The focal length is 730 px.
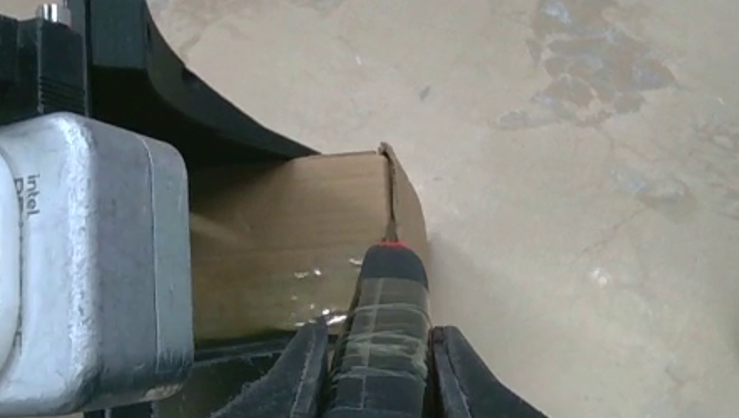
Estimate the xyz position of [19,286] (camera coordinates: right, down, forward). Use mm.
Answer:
(-47, 10, 99)

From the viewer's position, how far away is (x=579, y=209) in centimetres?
43.0

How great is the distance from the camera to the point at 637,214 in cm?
42.3

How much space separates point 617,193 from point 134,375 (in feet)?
1.225

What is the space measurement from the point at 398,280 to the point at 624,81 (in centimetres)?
35.9

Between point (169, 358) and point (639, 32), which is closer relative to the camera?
point (169, 358)

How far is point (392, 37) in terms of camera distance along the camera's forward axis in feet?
1.635

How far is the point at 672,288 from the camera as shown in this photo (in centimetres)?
40.3

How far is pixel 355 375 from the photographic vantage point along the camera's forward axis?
117 mm

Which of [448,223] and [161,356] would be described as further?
[448,223]

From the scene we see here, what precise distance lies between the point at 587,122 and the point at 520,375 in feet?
0.539

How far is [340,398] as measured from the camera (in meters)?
0.112

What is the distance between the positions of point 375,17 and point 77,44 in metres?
0.409

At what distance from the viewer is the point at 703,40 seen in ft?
1.518

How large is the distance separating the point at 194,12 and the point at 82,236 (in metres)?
0.464

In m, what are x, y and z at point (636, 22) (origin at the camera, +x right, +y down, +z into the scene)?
(0.178, -0.124, 0.475)

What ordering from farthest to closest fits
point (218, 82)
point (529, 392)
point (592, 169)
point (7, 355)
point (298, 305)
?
point (218, 82), point (592, 169), point (529, 392), point (298, 305), point (7, 355)

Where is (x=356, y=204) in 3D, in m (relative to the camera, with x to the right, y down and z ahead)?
(-0.004, -0.001, 0.245)

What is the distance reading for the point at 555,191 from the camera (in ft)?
1.433

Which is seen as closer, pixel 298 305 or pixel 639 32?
pixel 298 305

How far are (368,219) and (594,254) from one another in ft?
0.720

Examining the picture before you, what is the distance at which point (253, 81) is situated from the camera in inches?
19.69

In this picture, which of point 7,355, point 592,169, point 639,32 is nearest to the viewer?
point 7,355
